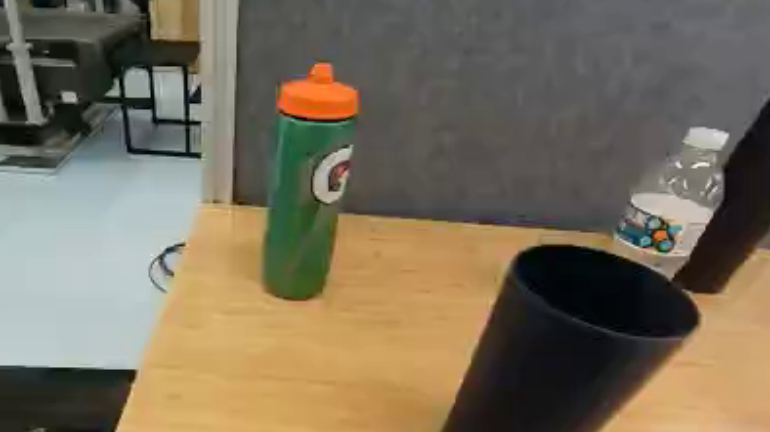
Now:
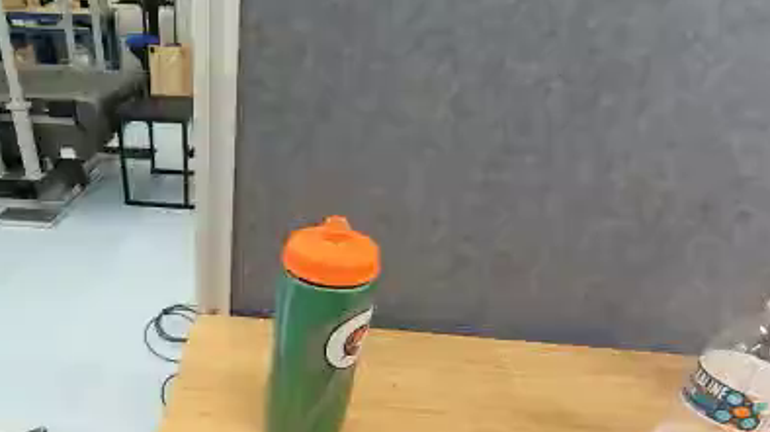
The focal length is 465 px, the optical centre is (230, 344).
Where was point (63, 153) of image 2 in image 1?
[64, 97]
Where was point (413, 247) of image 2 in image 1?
[397, 134]
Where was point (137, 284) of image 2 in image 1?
[140, 227]
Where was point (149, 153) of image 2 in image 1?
[150, 103]
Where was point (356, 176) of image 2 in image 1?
[346, 64]
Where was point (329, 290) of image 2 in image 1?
[315, 123]
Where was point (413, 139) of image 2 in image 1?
[397, 26]
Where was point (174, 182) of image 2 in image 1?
[176, 132]
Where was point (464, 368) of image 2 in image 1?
[439, 243]
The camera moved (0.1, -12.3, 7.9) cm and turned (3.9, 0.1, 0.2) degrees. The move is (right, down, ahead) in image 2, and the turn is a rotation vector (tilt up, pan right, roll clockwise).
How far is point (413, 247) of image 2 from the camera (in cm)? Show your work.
In image 1: (397, 134)
Lens distortion: small
With the camera's turn undone = (397, 134) rotated by (-3.9, -0.1, -0.2) degrees = (391, 171)
Parallax in y = 171 - 247 = -76 px
Pixels from centre = 171 - 344 = -173 px
Depth = (focal length × move down - pixels from centre × move ahead) / parallax = (465 × (-12.3) - (-173) × 7.9) / (-76) = (-5719.5 - (-1366.7)) / (-76) = -4352.8 / (-76) = 57.3 cm
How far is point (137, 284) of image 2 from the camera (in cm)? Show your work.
In image 1: (140, 227)
Lens distortion: small
With the camera's turn undone = (140, 227) rotated by (-3.9, -0.1, -0.2) degrees = (140, 260)
Parallax in y = 260 - 284 = -24 px
Pixels from centre = 260 - 344 = -84 px
Depth = (focal length × move down - pixels from centre × move ahead) / parallax = (465 × (-12.3) - (-84) × 7.9) / (-24) = (-5719.5 - (-663.6)) / (-24) = -5055.9 / (-24) = 210.7 cm
